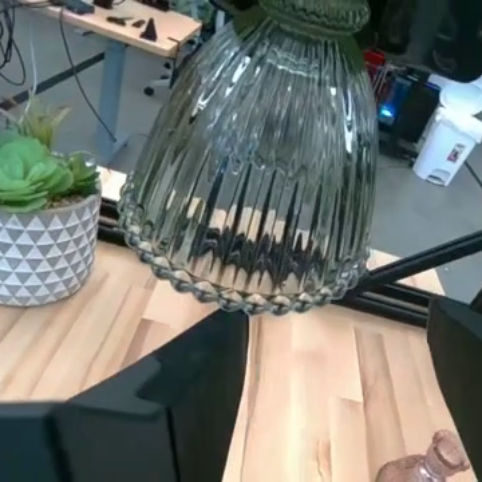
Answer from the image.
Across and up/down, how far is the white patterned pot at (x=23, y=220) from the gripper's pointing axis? Left by 27.0 cm, down by 5.9 cm.
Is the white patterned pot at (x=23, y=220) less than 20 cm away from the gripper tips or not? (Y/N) N.
